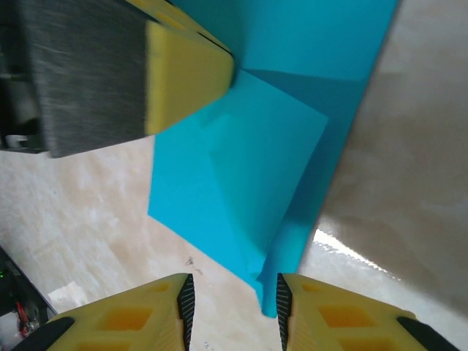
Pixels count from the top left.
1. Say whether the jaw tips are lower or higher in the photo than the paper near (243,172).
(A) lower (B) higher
A
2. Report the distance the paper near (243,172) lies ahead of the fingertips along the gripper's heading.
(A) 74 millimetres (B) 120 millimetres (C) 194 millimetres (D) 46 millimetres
D
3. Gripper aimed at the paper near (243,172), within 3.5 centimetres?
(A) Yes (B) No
A
